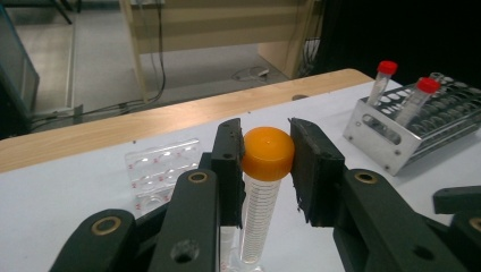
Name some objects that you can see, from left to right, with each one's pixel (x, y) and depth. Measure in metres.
- clear plastic blister pack: [153, 172], 0.239 m
- red-capped test tube: [386, 69], 0.330 m
- red-capped test tube: [427, 86], 0.297 m
- metal test tube rack: [454, 112], 0.363 m

